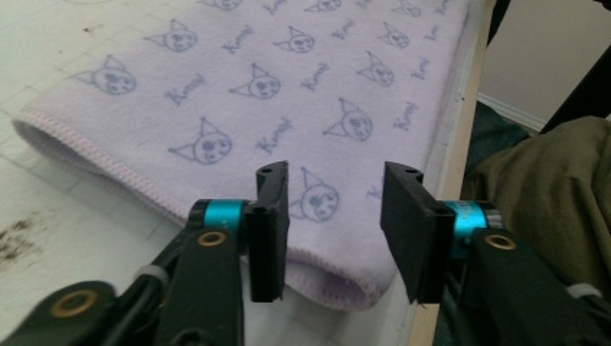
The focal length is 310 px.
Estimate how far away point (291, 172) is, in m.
0.156
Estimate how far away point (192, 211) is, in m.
0.081
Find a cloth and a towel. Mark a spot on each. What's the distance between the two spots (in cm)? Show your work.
Cloth: at (543, 180), depth ≈ 24.7 cm
Towel: at (261, 82), depth ≈ 19.2 cm
Gap in the image plane ≈ 22.5 cm
Depth gap = 24.7 - 19.2 = 5.5 cm
Distance = sqrt(gap in the image plane^2 + depth gap^2) = sqrt(22.5^2 + 5.5^2) = 23.2 cm
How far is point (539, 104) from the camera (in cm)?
102.7
